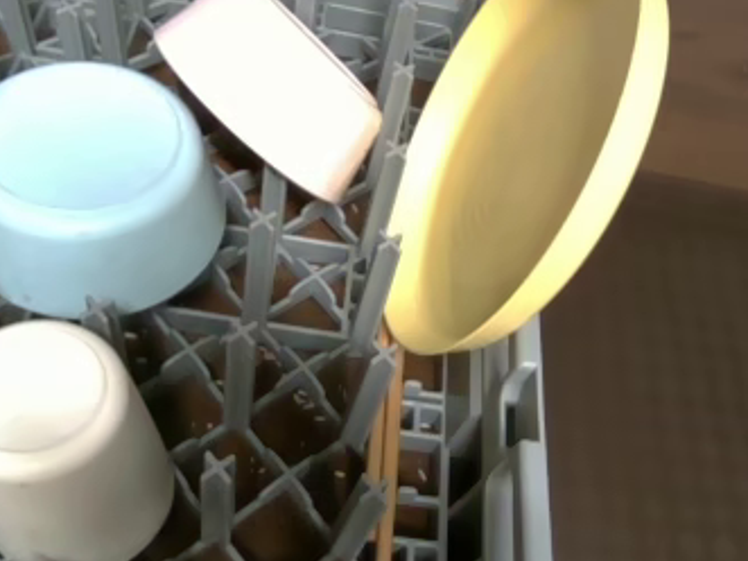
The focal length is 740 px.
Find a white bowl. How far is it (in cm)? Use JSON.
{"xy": [251, 62], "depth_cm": 31.4}
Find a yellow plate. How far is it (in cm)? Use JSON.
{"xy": [529, 141], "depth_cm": 32.4}
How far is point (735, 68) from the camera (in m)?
0.557
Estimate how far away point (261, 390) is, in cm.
36.2
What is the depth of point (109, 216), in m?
0.284
